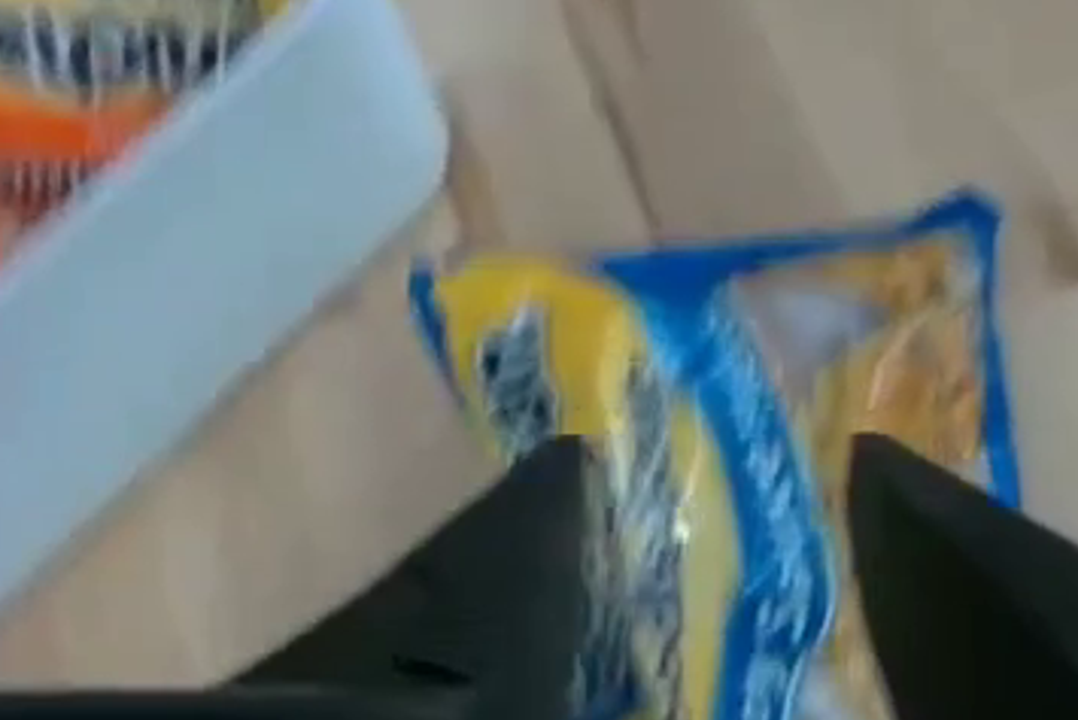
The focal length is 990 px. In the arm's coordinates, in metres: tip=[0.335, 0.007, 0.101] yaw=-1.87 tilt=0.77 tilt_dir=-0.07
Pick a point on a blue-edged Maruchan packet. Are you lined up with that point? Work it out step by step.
Blue-edged Maruchan packet: at (727, 493)
Spot straight below the gripper: (796, 578)
Offset right in the picture: about -0.012 m
Offset up in the picture: about 0.014 m
Picture right, in the arm's axes = (cos(yaw), sin(yaw)) = (cos(-1.87), sin(-1.87)) = (-0.295, -0.956)
Picture up, in the arm's axes = (-sin(yaw), cos(yaw)) = (0.956, -0.295)
Move = offset right * picture right + offset up * picture up = -0.012 * (-0.295, -0.956) + 0.014 * (0.956, -0.295) = (0.017, 0.007) m
New position = tip + move = (0.335, 0.007) + (0.017, 0.007) = (0.352, 0.014) m
Length of the move = sqrt(0.017^2 + 0.007^2) = 0.018 m
Lined up (within 0.02 m)? 0.018 < 0.02, so yes
